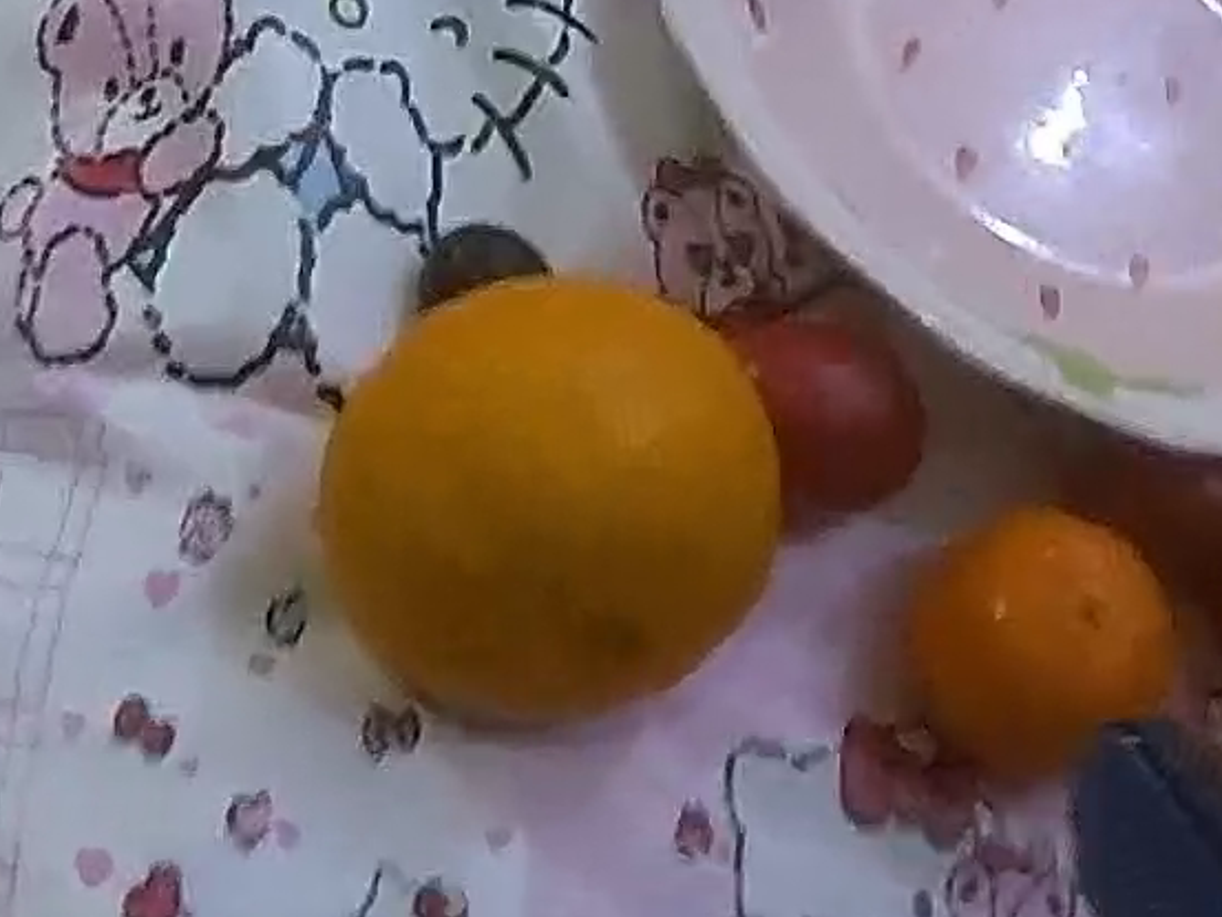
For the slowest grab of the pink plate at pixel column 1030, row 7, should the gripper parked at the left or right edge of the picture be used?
left
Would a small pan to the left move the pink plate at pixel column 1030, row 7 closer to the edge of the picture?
yes
